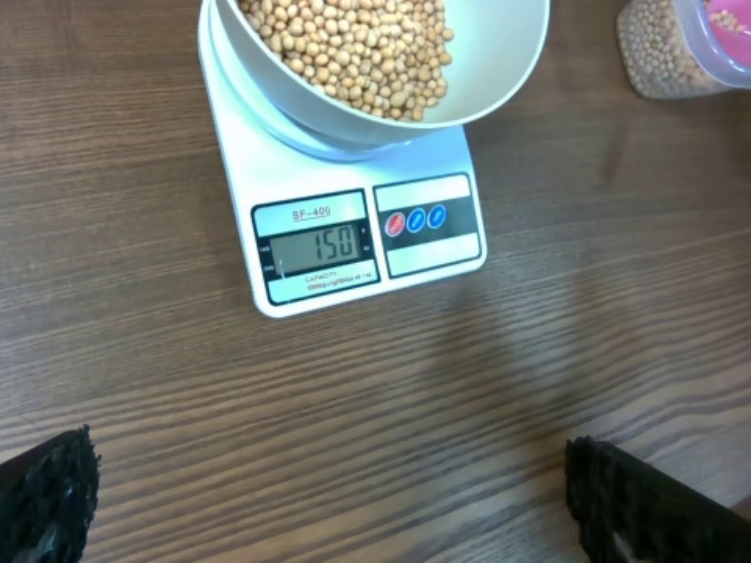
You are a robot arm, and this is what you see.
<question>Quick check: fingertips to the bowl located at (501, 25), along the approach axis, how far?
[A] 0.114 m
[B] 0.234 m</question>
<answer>[B]</answer>
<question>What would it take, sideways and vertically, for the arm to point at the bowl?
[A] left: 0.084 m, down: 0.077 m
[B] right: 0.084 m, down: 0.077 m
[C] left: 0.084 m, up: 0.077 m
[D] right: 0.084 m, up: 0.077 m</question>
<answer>[D]</answer>
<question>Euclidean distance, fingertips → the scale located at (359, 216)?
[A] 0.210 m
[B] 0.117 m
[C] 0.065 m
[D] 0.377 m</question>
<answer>[A]</answer>
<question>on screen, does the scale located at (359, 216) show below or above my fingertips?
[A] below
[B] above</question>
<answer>[B]</answer>
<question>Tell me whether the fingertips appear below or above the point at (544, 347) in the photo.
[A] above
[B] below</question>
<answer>[B]</answer>
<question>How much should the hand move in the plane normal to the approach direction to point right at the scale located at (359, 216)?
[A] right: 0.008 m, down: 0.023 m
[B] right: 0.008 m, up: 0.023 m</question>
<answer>[A]</answer>
